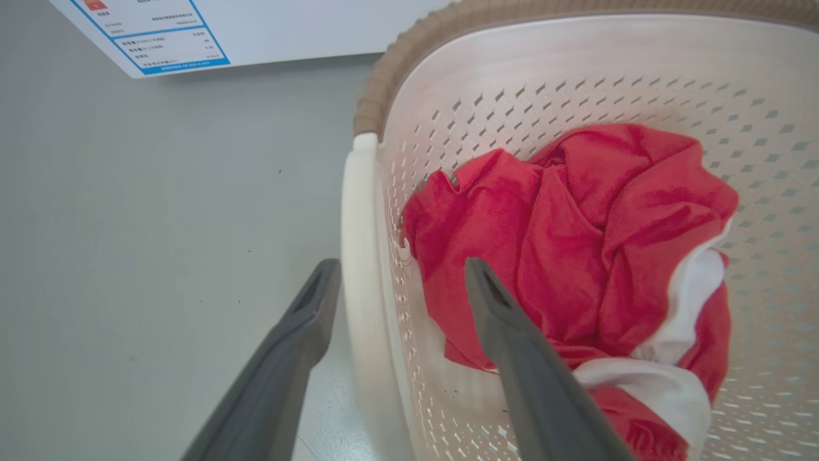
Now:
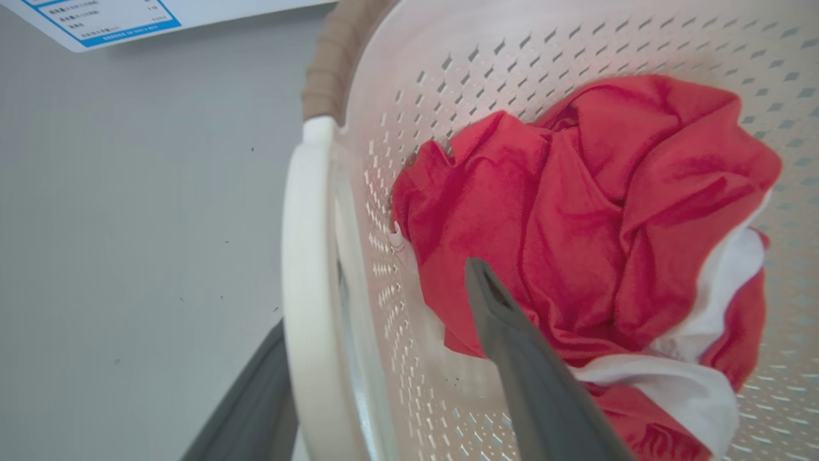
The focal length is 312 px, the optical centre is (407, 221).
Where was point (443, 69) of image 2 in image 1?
[453, 110]
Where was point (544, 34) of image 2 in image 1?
[535, 87]
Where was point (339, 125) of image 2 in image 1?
[379, 142]
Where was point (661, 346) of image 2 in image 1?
[642, 354]
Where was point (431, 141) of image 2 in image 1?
[439, 171]
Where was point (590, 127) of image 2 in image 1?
[575, 164]
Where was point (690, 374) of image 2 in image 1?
[666, 372]
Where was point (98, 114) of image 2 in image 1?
[145, 133]
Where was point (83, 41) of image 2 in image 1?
[143, 69]
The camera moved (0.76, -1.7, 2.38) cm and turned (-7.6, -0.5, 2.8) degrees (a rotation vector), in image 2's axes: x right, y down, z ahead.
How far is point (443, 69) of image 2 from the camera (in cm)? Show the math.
Same point in image 1: (453, 110)
Lens distortion: small
With the camera's turn undone = (453, 110) rotated by (7.6, 0.5, -2.8) degrees = (452, 58)
Shift in y = 58 - 69 = -11 px
Pixels from centre = 58 - 221 = -163 px
Depth = (focal length * move down - pixels from centre * move ahead) / shift = (312 * (-1.7) - (-163) * 2.38) / (-11) = (-530.4 - (-387.94)) / (-11) = -142.46 / (-11) = 13.0 cm
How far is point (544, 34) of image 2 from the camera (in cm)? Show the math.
Same point in image 1: (535, 87)
Lens distortion: small
With the camera's turn undone = (535, 87) rotated by (7.6, 0.5, -2.8) degrees = (539, 27)
Shift in y = 27 - 34 = -7 px, too small to triangulate
Estimated depth ≈ 13.8 cm
